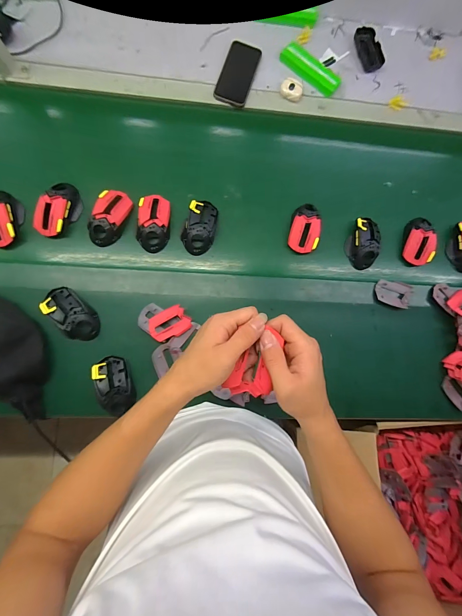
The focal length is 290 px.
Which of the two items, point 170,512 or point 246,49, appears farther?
point 246,49

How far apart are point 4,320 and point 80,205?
268 millimetres

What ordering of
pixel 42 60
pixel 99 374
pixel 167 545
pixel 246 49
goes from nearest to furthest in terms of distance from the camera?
pixel 167 545
pixel 99 374
pixel 42 60
pixel 246 49

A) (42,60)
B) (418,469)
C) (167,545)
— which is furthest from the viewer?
(418,469)

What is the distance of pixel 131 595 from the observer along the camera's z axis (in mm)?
193

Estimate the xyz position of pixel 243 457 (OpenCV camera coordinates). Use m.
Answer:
(0.015, 0.184, 0.353)

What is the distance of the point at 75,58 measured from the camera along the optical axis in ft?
2.035

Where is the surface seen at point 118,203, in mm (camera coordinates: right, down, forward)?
(-230, -215, 589)

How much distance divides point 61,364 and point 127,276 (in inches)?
8.33

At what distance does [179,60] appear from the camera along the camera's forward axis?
0.657 metres

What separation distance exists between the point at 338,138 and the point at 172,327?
613 millimetres

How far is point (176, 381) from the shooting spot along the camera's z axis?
29.2 cm

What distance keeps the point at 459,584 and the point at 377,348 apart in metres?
0.655

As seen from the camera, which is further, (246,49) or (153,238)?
(246,49)

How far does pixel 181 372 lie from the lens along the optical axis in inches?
11.50

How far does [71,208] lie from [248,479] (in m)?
0.591

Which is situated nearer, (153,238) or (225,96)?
(153,238)

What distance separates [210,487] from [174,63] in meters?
0.833

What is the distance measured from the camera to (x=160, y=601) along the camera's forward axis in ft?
0.616

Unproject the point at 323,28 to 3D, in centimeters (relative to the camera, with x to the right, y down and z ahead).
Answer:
(23.3, -70.1, 72.1)

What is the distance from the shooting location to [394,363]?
2.089 ft

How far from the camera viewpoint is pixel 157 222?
586 millimetres

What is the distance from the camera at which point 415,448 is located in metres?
0.766
